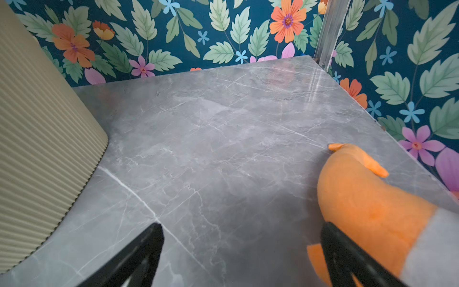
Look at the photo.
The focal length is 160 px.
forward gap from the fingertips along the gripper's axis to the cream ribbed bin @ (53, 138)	9.4 cm
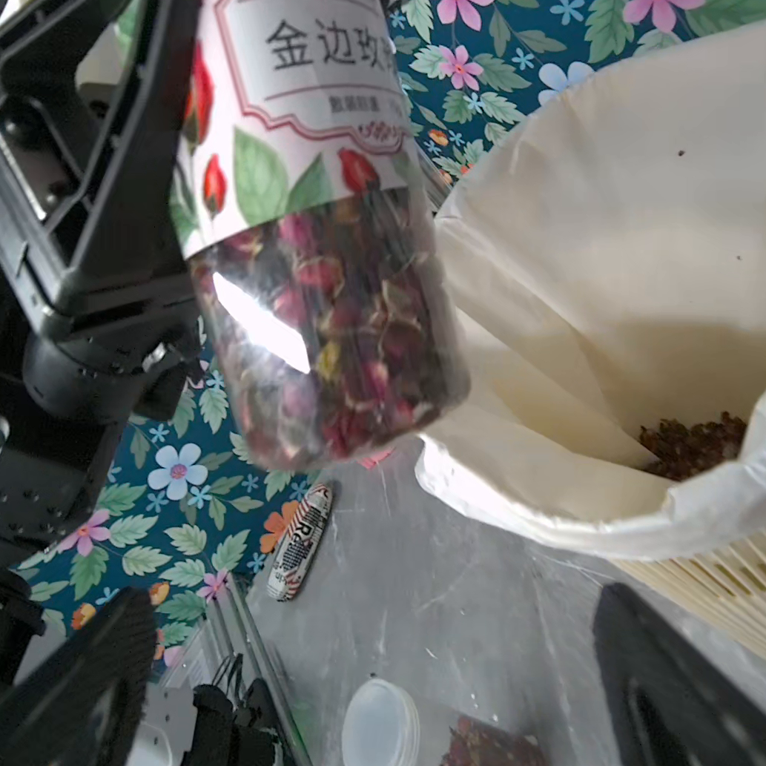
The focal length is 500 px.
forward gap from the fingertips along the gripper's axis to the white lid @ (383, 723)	12.0 cm
